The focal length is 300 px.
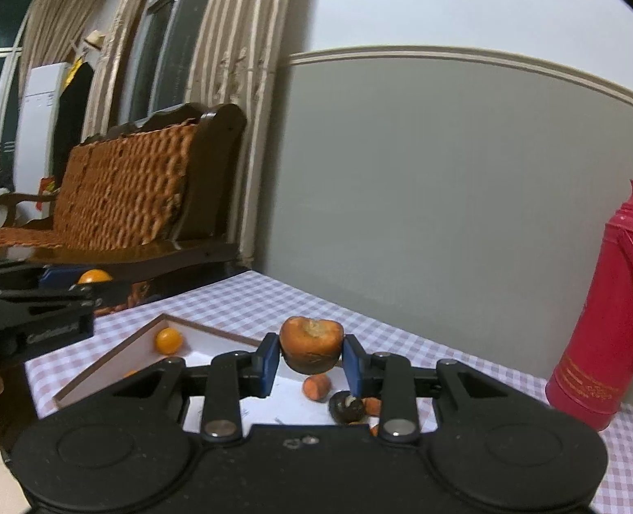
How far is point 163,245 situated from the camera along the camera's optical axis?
599 millimetres

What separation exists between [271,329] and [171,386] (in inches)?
16.67

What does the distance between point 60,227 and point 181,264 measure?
1.271m

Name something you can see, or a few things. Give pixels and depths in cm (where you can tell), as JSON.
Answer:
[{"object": "dark rotten fruit", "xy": [347, 406], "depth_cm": 29.5}, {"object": "spoiled orange", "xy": [311, 346], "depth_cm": 13.3}, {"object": "red thermos", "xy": [604, 319]}]

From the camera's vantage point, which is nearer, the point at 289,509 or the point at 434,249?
the point at 289,509

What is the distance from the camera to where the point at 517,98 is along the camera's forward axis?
1.327ft

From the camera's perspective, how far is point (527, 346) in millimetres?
448

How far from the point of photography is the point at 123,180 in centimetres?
80.5

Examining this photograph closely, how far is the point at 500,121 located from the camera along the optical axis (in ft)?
1.421

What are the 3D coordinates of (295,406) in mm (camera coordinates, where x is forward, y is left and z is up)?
(317, 24, -171)

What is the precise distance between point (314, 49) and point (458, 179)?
488 mm

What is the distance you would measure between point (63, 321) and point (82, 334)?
0.054 ft

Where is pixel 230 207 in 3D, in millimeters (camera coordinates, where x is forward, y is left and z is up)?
(733, 213, 125)

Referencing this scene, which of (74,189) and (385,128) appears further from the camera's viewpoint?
(74,189)

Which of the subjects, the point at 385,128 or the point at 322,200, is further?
the point at 322,200

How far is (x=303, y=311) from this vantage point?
0.569 m

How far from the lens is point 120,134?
980 mm

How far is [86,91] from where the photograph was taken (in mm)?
1443
